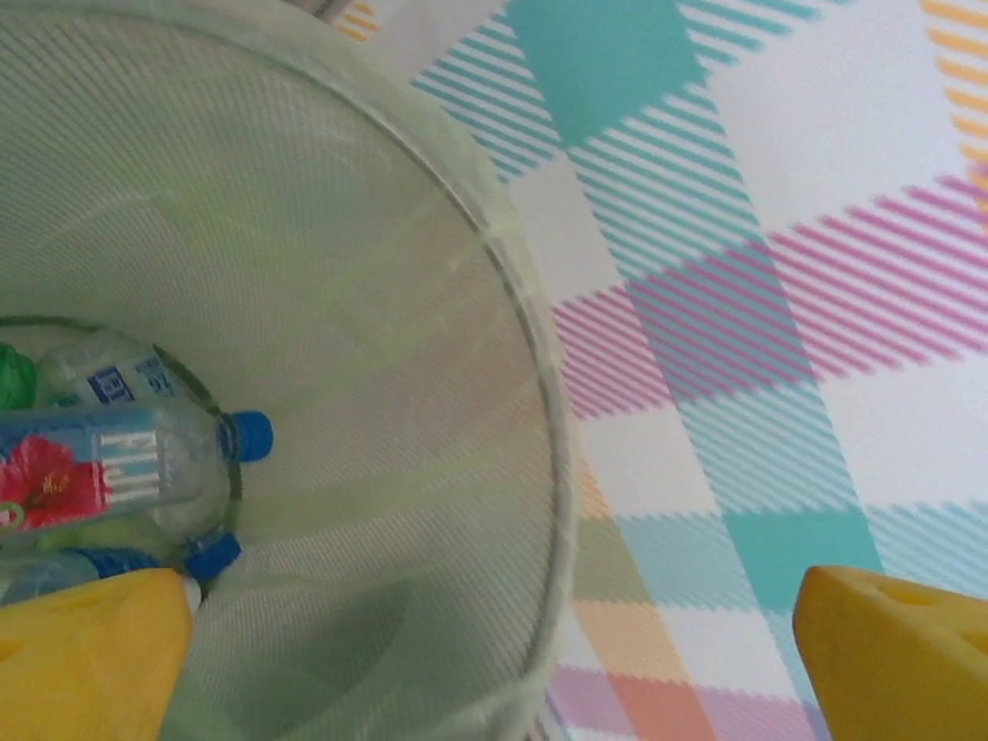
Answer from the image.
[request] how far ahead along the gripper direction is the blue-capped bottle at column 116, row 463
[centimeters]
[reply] approx. 16.6 cm
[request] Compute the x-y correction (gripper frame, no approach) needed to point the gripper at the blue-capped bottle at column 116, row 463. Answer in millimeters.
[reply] 173 mm left / 89 mm down
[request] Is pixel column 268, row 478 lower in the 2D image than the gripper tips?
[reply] no
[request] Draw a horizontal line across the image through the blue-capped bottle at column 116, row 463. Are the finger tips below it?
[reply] yes
